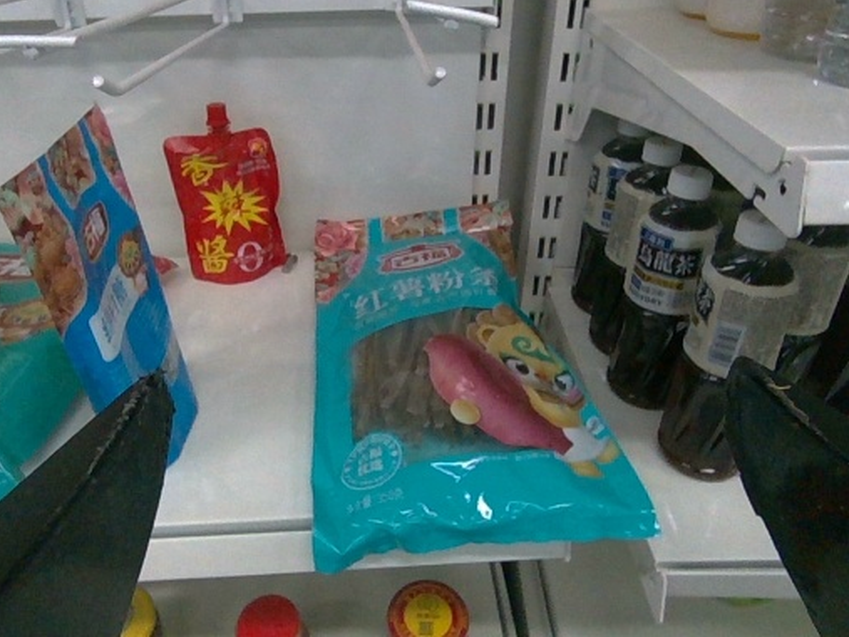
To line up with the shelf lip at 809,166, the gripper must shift right.
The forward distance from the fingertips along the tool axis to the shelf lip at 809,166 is 199 mm.
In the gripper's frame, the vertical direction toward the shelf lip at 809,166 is down.
